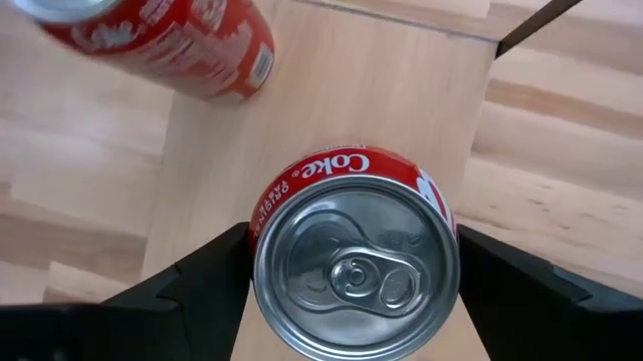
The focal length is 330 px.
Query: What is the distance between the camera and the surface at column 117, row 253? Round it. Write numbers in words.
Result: Twenty-eight centimetres
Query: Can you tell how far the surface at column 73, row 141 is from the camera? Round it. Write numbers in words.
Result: Twenty-seven centimetres
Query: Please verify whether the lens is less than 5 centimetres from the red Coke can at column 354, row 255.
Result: Nope
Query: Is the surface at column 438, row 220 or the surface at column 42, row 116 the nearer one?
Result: The surface at column 438, row 220
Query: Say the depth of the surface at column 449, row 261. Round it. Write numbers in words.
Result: Nine centimetres
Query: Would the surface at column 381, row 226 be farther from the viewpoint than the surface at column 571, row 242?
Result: Nope
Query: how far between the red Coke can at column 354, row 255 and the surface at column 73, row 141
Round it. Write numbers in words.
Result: Twenty-nine centimetres
